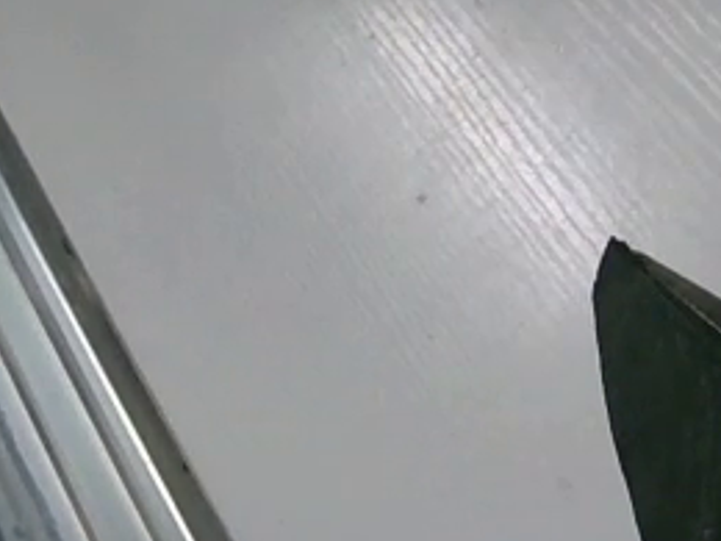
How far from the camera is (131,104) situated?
1.438ft

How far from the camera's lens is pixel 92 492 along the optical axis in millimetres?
442

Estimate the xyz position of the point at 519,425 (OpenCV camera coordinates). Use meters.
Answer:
(0.048, 0.047, 0.344)

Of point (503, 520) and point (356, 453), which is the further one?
point (356, 453)

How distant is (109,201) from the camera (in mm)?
444

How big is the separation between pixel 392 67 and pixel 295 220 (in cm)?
6.6

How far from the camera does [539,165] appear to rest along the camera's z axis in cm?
34.0

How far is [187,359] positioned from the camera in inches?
16.49

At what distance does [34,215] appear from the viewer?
46.9 cm

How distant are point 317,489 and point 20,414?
0.15m

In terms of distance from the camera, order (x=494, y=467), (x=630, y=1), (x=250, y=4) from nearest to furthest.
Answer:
(x=630, y=1) → (x=494, y=467) → (x=250, y=4)

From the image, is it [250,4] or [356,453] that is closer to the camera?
[356,453]

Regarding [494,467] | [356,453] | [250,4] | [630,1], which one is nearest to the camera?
[630,1]

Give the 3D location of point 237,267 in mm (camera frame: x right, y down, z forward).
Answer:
(-46, -2, 406)

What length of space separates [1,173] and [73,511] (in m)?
0.15

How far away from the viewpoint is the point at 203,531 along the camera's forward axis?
413 millimetres

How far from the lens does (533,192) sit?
1.119ft

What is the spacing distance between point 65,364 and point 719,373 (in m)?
0.38

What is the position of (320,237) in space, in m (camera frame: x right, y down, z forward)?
(-0.014, -0.012, 0.386)

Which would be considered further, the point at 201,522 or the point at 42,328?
the point at 42,328

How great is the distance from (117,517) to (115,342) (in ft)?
0.22

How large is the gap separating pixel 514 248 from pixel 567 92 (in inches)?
2.00

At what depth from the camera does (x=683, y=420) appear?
11.7 cm
